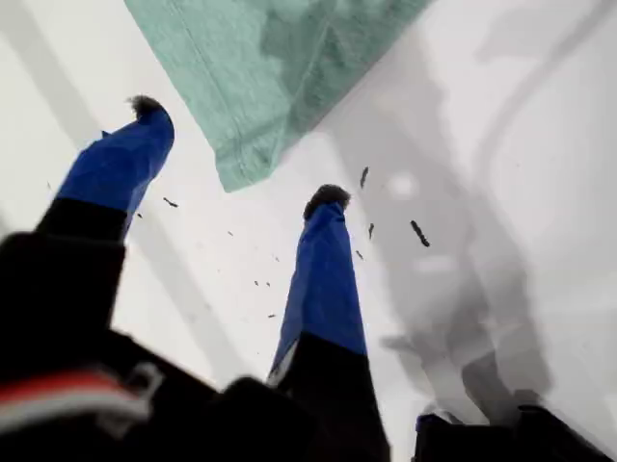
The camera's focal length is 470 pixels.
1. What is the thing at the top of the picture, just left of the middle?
A piece of green fabric
2. distance camera the point at (261,57)
Tell me briefly.
Maybe 23 centimetres.
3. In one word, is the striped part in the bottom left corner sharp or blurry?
Blurry
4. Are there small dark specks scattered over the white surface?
Yes, several of them
